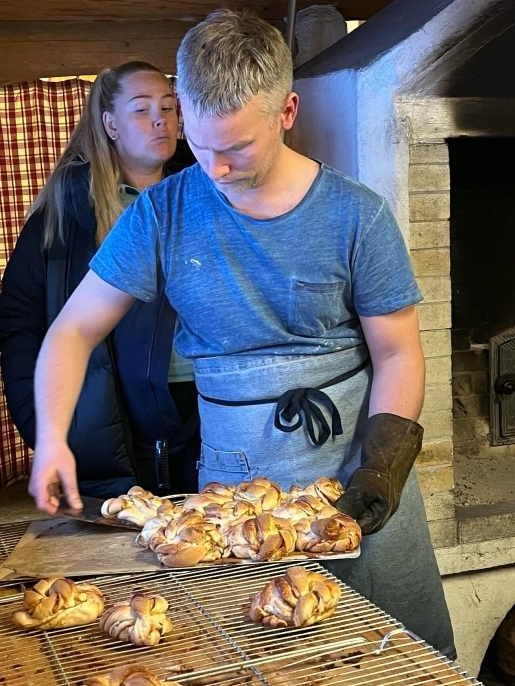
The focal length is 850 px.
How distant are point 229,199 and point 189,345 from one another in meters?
0.29

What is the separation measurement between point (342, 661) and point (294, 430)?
0.60 meters

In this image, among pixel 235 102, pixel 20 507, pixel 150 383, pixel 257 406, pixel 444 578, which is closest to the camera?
pixel 235 102

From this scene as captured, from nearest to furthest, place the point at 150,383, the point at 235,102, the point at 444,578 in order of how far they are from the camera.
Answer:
the point at 235,102
the point at 150,383
the point at 444,578

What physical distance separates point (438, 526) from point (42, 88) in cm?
206

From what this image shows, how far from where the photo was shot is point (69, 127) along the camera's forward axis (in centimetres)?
318

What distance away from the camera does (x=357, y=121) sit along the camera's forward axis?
7.70ft

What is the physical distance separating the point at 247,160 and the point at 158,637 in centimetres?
72

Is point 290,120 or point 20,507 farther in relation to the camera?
point 20,507

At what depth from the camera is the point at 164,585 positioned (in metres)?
1.23

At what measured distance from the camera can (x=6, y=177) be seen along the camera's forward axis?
3.17 metres

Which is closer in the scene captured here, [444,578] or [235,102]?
[235,102]

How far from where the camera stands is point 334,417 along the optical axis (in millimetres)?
1568

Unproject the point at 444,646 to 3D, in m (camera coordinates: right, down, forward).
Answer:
(0.35, 0.57, 1.59)

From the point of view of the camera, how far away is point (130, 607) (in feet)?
3.53

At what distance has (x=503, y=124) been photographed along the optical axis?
2445mm

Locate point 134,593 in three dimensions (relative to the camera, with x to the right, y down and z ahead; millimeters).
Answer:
(-172, 352, 1197)

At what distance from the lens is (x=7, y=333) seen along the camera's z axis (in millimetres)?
2234

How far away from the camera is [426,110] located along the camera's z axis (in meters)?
2.34

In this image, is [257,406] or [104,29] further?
[104,29]

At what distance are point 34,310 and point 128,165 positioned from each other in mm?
454

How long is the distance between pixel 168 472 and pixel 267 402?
2.29 feet

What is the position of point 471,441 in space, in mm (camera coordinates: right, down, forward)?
(748, 345, 2980)
